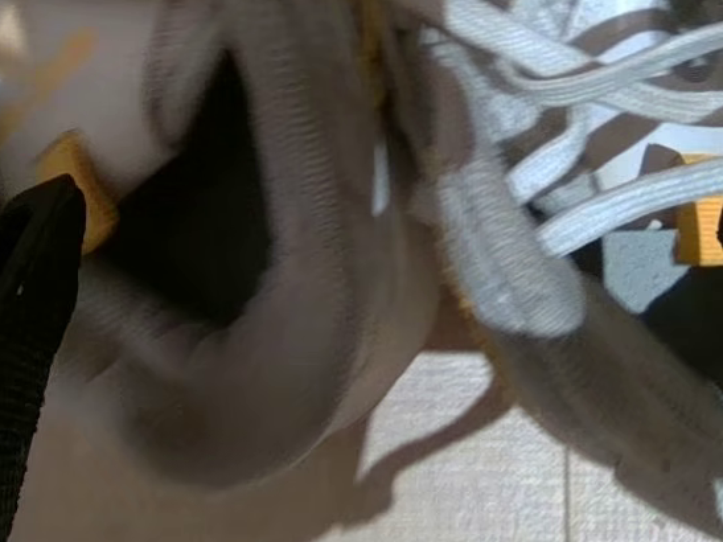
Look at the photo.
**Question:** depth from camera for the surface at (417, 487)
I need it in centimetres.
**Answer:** 29.1 centimetres.

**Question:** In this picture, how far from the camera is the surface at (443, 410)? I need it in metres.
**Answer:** 0.285 metres.

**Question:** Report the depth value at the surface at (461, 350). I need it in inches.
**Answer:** 11.0 inches.

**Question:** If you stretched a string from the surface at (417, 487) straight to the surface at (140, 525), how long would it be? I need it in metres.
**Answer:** 0.096 metres.

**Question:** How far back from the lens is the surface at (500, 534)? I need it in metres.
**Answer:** 0.294 metres.

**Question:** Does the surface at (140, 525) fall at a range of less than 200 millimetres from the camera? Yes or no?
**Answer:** No.

